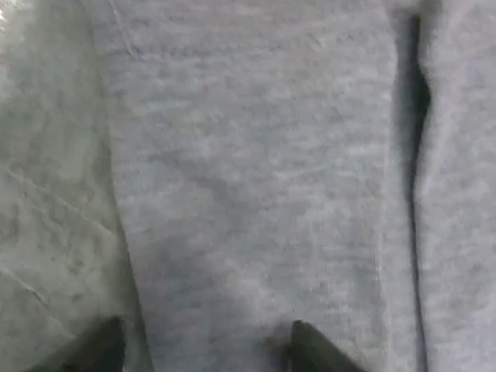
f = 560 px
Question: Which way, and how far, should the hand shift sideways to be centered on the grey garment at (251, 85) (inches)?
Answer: right: 0.4

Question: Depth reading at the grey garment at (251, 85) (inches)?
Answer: 5.0

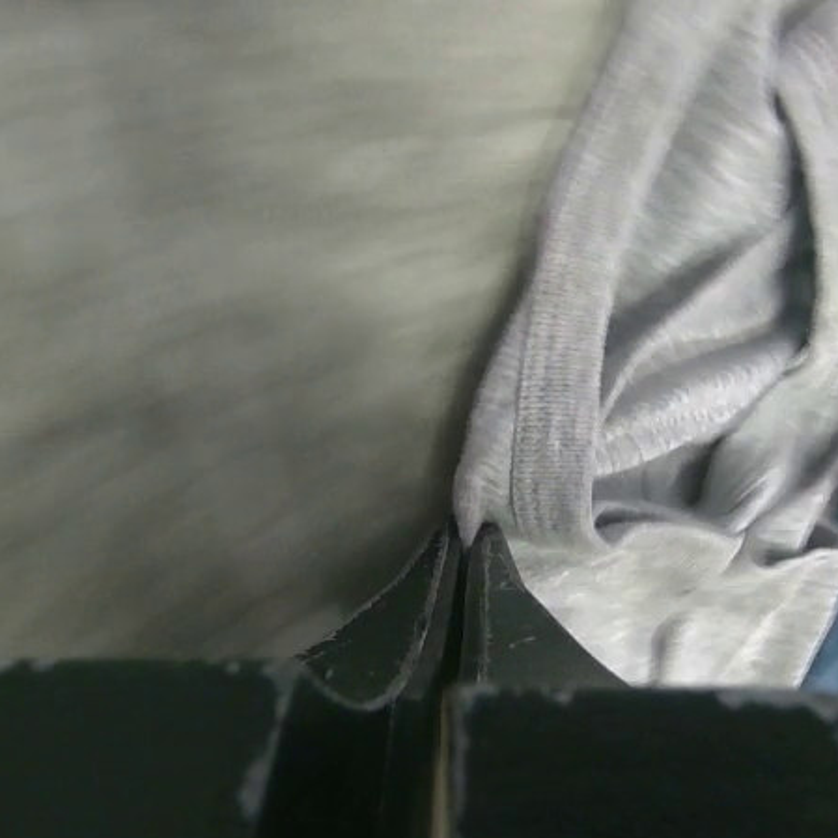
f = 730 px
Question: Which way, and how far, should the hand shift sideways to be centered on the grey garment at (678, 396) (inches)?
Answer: right: 1.9

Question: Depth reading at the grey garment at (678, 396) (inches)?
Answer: 6.7

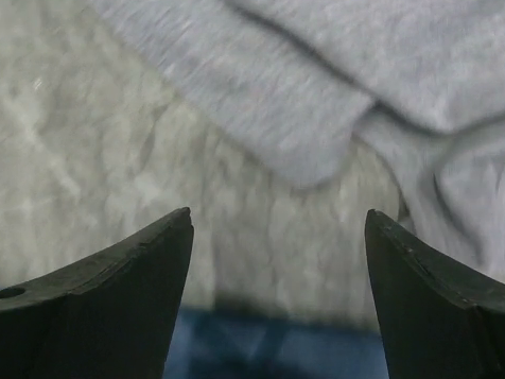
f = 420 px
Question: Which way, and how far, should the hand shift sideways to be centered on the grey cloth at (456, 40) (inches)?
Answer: right: 2.7

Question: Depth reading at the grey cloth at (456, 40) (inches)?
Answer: 6.3

